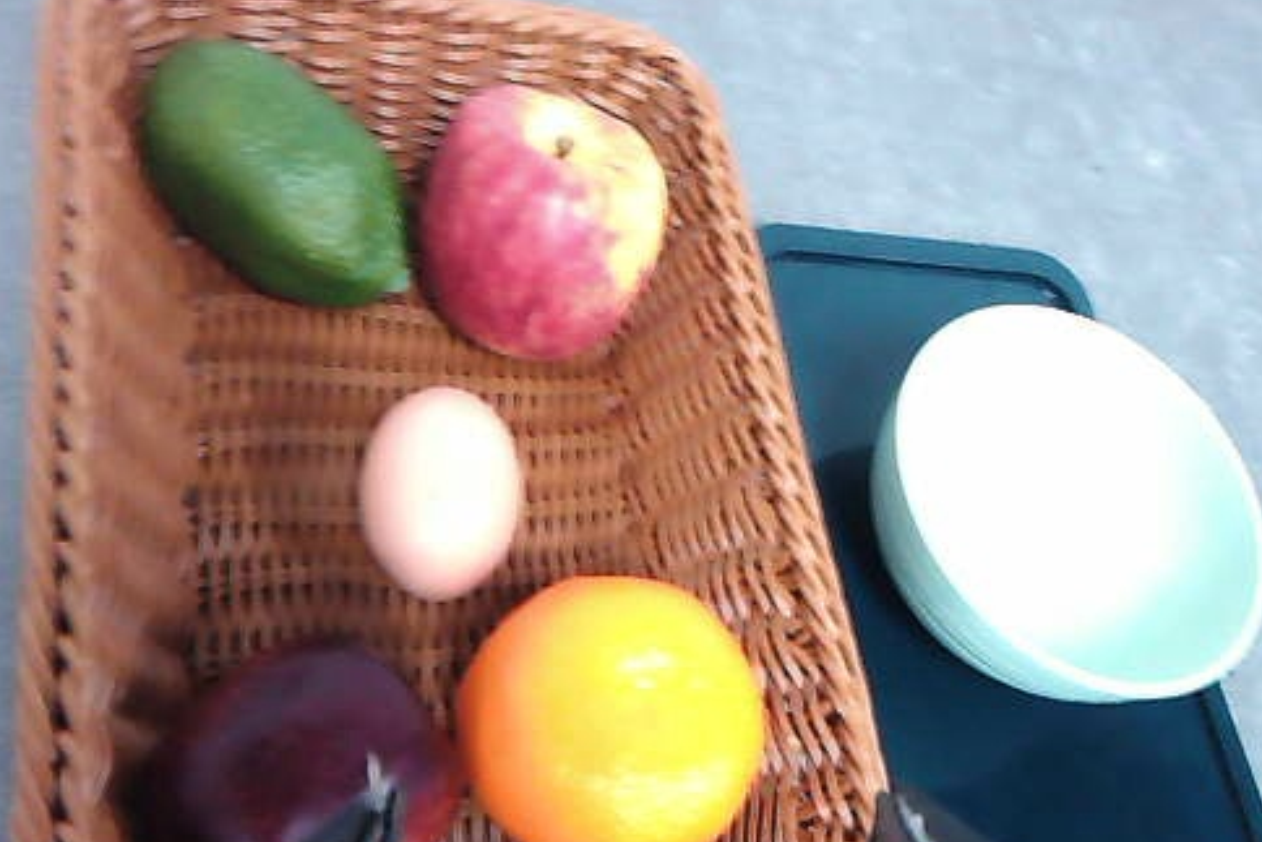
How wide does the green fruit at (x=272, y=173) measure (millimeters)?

56 millimeters.

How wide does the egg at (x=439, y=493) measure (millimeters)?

44 millimeters.

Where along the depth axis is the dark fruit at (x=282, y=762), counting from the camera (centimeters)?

24.9 centimeters.

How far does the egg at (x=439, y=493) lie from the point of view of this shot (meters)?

0.310 meters.

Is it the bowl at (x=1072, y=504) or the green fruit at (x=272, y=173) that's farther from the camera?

The bowl.

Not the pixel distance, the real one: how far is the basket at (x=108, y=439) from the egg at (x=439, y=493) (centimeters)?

7.9 centimeters.

